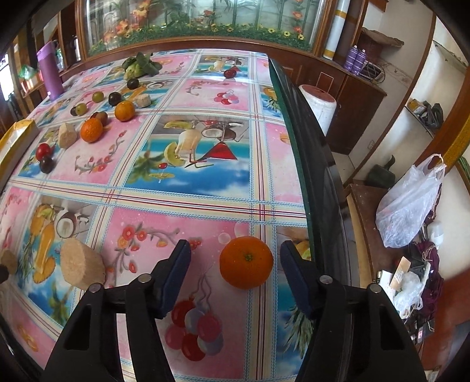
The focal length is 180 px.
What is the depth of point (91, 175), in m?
0.15
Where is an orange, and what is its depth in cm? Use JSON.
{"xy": [245, 260], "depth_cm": 10.1}
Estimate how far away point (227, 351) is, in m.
0.09
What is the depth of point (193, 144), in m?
0.19
